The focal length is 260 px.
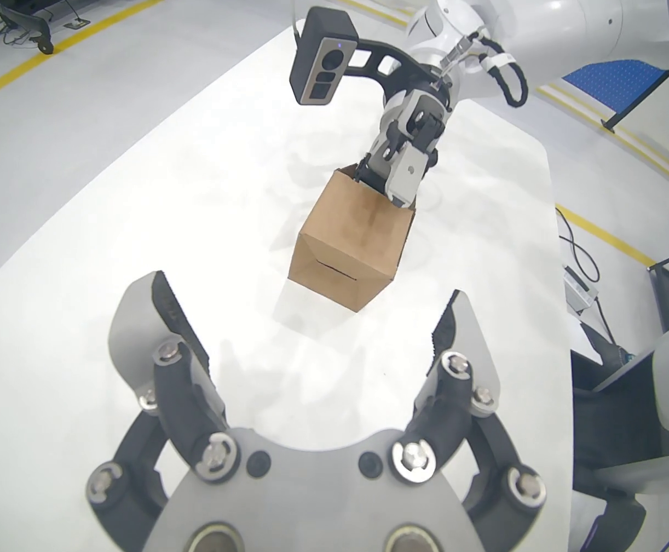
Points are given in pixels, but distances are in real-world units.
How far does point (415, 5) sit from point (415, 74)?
2.99 m

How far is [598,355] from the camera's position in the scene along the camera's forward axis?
25.92 inches

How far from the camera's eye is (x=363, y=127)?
0.41 metres

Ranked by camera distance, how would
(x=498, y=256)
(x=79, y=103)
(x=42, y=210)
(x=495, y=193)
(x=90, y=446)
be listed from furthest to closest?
(x=79, y=103) > (x=42, y=210) > (x=495, y=193) > (x=498, y=256) > (x=90, y=446)

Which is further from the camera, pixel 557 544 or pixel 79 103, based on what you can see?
pixel 79 103

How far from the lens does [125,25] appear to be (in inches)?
53.51

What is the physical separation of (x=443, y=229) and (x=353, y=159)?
0.16m

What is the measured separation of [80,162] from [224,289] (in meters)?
1.18

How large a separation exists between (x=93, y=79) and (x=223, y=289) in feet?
5.50

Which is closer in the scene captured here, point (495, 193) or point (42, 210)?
point (495, 193)

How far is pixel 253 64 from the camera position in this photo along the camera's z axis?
40.7 cm

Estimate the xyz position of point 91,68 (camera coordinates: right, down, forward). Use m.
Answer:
(-1.218, -1.051, 1.136)

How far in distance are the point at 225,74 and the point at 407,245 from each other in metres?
0.37

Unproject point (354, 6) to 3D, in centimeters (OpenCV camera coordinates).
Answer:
(18.3, -236.3, 219.6)

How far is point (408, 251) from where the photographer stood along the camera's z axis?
13.02 inches

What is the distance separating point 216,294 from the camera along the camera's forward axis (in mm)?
236

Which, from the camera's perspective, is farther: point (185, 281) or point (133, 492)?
point (185, 281)

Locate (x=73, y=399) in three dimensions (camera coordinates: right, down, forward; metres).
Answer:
(-0.193, 0.091, 0.169)

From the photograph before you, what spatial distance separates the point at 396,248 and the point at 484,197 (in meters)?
0.30

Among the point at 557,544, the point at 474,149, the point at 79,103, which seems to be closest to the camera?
the point at 557,544

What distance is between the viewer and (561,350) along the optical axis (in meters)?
0.34

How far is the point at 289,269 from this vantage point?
0.885 feet

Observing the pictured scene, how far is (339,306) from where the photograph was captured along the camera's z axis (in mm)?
269
